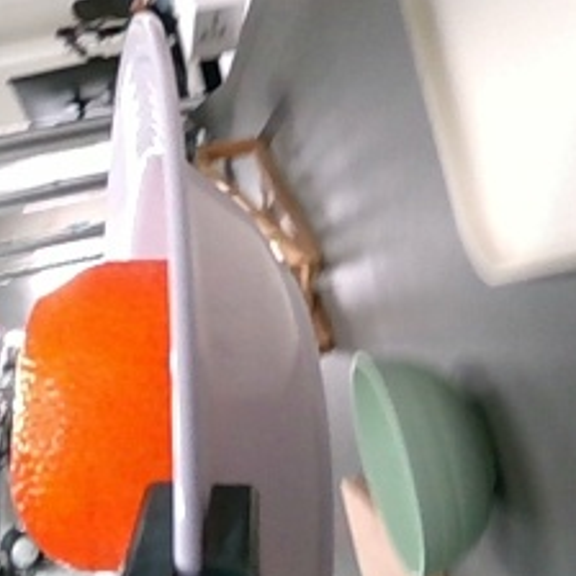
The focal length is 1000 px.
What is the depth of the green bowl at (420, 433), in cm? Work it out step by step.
Physical span ≈ 11.1 cm
Edge pixels: (395, 362), (460, 557)
Span in pixels = √((460 - 395)² + (557 - 362)²) = 206 px
Depth = focal length · physical span / span in pixels = 1000 · 11.1 / 206 = 53.9 cm
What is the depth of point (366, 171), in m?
0.71
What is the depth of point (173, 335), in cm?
15.1
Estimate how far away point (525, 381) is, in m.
0.48
